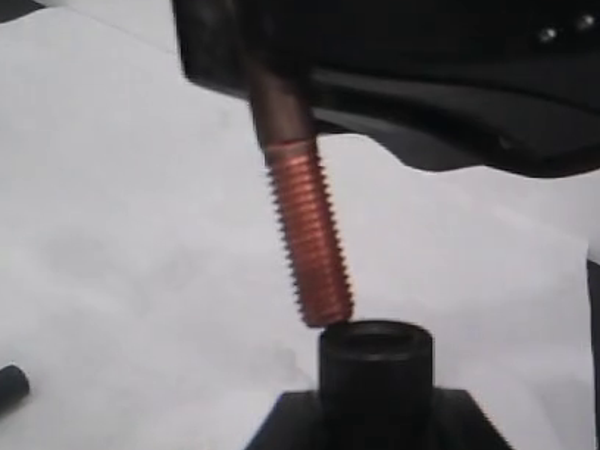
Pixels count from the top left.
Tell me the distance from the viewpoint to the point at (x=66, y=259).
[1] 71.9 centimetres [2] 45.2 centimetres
[2]
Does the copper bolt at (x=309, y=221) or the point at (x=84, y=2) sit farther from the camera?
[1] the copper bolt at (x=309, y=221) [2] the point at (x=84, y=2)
[2]
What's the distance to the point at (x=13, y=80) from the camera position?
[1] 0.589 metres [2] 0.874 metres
[1]
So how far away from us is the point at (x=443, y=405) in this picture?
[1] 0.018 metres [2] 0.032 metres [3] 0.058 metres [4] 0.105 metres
[4]
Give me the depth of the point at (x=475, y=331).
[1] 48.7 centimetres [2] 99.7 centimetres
[1]
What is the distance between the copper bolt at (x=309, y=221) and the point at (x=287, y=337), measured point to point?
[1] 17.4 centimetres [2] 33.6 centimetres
[2]
